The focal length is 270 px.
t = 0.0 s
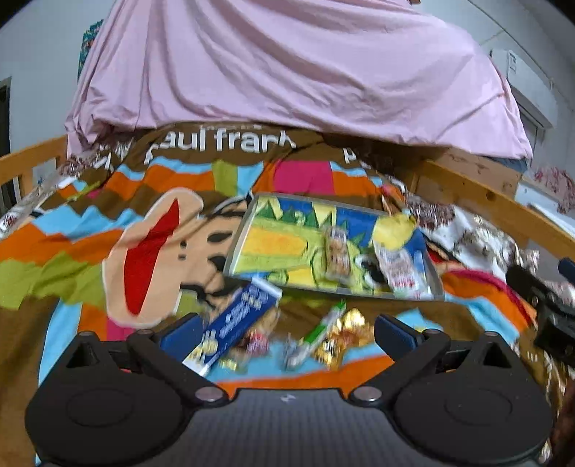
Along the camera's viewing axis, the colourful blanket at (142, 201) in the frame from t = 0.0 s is 43.9 cm out.
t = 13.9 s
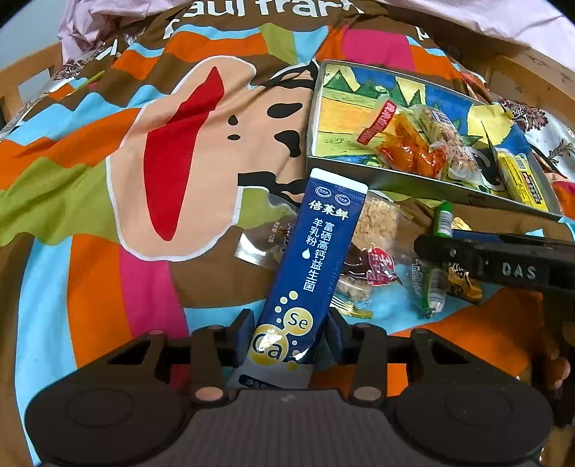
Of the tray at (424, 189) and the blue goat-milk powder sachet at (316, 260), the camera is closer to the blue goat-milk powder sachet.
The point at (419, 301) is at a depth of 17.4 cm.
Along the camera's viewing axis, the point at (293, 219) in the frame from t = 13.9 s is 20.2 cm out.
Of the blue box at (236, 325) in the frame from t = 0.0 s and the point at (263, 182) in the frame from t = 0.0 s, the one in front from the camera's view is the blue box at (236, 325) in the frame from t = 0.0 s.
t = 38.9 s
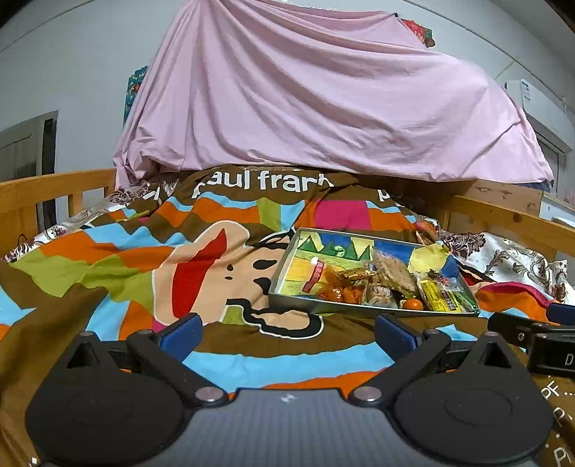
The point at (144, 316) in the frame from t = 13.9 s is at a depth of 13.2 cm.
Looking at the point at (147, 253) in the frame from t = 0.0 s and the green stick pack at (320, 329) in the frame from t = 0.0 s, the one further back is the point at (147, 253) in the frame from t = 0.0 s.
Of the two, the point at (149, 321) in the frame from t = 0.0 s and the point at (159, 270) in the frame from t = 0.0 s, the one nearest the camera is the point at (149, 321) in the frame from t = 0.0 s.
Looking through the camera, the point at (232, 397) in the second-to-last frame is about 5.9 cm away.
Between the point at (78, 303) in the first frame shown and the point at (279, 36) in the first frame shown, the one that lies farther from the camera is the point at (279, 36) in the first frame shown.
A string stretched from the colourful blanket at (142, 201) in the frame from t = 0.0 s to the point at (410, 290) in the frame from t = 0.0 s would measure 49.3 cm.
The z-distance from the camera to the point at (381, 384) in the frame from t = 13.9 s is 5.9 cm.
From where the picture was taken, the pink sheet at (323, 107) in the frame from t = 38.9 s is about 77.8 cm away.
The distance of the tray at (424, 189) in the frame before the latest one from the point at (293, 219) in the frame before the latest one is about 13.8 cm.
